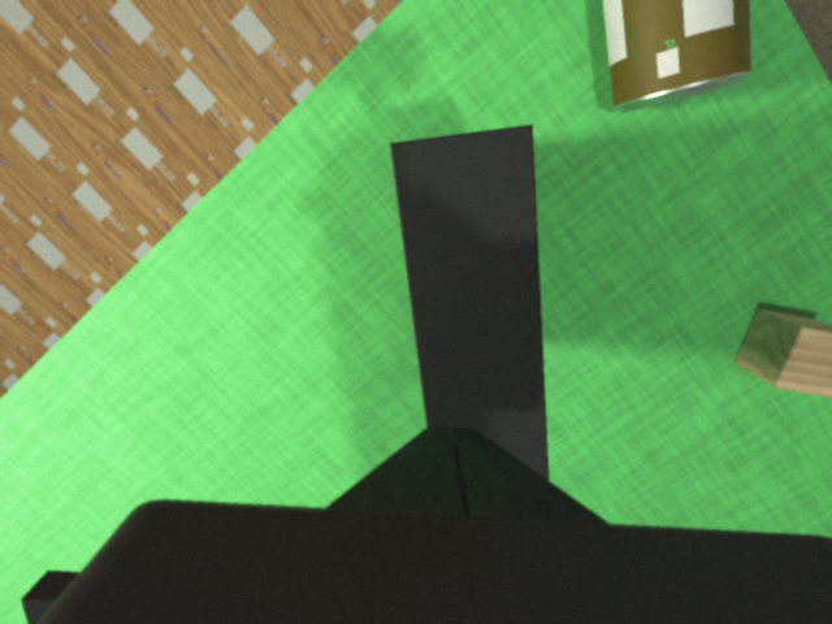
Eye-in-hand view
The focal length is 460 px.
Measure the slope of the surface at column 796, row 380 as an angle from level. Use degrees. 0
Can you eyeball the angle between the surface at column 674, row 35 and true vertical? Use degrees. 63
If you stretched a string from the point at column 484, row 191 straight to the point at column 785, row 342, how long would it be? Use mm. 306
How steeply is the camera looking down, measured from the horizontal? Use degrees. 73
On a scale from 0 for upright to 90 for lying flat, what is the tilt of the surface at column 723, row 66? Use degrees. 80
